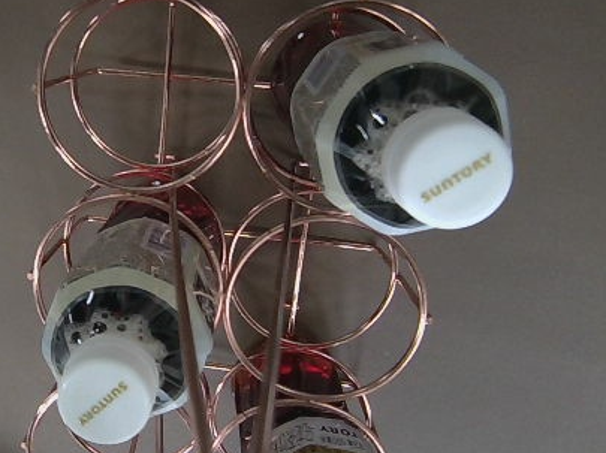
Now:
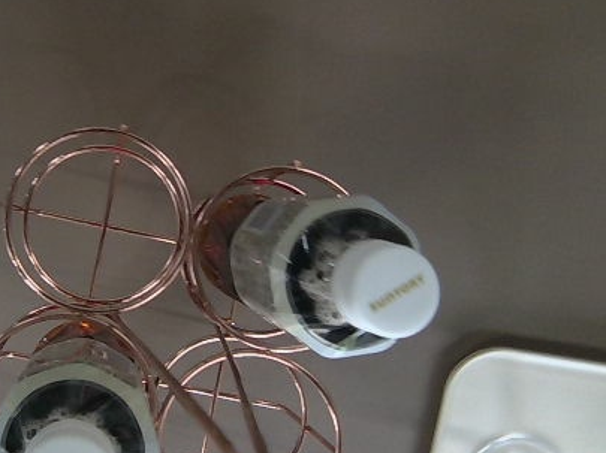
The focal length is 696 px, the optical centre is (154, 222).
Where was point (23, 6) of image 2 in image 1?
out of view
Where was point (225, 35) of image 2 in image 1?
out of view
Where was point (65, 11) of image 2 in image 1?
out of view
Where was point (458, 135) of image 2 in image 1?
out of view
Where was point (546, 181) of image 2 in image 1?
out of view
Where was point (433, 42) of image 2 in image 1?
out of view
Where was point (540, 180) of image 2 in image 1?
out of view
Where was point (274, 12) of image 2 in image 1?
out of view
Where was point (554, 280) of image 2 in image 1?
out of view
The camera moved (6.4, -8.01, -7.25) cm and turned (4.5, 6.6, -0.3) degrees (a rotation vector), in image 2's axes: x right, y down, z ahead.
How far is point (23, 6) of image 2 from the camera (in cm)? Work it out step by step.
In image 1: out of view, so can't triangulate
Estimated depth ≈ 45.0 cm
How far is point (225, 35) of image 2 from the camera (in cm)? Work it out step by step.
In image 1: out of view, so can't triangulate
Estimated depth ≈ 44.0 cm
